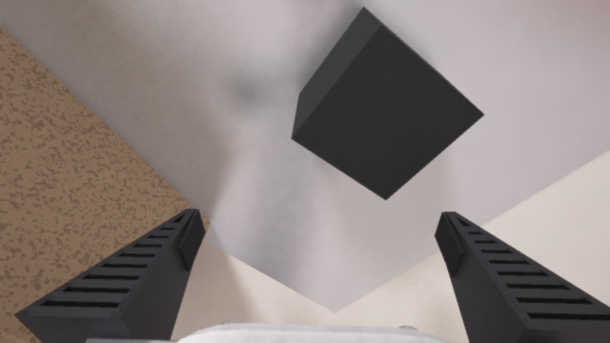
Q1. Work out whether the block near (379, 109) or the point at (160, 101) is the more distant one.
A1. The point at (160, 101).

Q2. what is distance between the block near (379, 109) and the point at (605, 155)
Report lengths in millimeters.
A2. Around 139 millimeters.

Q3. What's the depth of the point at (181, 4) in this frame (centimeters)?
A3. Around 12.6 centimeters.

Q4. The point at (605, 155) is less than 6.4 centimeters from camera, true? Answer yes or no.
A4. No.

